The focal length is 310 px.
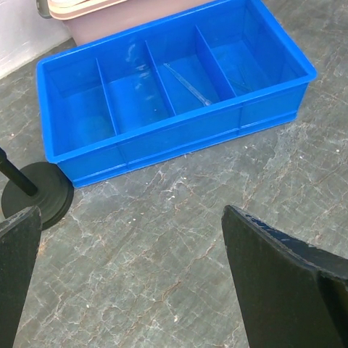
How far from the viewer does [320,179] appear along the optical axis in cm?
42.4

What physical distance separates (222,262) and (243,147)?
16.5cm

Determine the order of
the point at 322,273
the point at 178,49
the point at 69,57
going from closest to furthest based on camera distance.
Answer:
the point at 322,273 → the point at 69,57 → the point at 178,49

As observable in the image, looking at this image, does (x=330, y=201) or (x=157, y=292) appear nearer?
(x=157, y=292)

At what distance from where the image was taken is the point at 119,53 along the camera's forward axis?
49.2 cm

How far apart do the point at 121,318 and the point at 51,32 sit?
55.8 cm

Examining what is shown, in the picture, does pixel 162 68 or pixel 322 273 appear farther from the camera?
pixel 162 68

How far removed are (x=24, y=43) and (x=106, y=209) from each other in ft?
1.347

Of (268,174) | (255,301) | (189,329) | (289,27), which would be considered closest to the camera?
(255,301)

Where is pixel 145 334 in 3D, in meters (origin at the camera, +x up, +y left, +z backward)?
(-0.181, 0.033, -0.352)

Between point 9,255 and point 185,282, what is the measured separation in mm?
297

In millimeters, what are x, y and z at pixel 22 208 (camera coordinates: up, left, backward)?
(-48, 214, -417)

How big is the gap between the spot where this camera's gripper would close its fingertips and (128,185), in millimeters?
300

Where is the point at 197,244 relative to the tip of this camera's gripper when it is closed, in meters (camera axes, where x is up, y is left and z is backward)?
(-0.069, -0.048, -0.248)

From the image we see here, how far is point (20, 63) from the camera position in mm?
595

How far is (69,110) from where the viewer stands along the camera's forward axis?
0.515 meters

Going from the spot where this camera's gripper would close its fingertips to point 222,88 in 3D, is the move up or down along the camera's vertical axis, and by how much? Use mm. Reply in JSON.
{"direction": "up", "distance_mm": 142}

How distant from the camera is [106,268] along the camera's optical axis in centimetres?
39.0

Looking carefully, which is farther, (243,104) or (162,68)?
(162,68)

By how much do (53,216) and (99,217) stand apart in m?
0.064

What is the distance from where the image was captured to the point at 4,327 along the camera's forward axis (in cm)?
10.1

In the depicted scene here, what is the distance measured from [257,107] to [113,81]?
0.253 meters

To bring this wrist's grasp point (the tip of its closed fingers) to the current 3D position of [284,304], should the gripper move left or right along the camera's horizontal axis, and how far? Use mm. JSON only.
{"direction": "right", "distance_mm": 52}

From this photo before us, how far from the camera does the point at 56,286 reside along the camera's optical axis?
0.383m

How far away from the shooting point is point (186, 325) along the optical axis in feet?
1.159

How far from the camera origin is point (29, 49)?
0.602 m

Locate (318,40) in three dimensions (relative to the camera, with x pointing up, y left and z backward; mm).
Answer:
(217, -231, -540)
